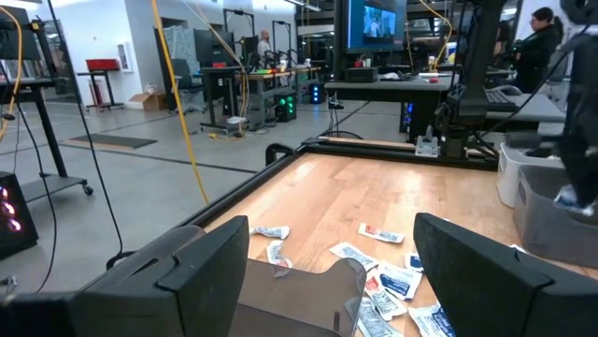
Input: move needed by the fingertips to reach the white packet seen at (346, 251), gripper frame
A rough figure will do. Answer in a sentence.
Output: I'd say 0.05 m right, 0.18 m down and 0.24 m forward.
